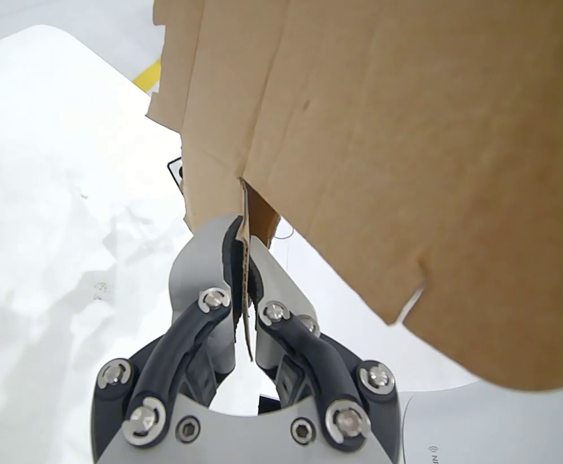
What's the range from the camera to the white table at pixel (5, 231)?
9.8 in

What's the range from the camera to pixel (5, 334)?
8.5 in

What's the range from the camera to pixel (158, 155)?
18.6 in

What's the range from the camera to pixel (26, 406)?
8.1 in

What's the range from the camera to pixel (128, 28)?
66.3 in

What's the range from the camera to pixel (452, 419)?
14.3 in

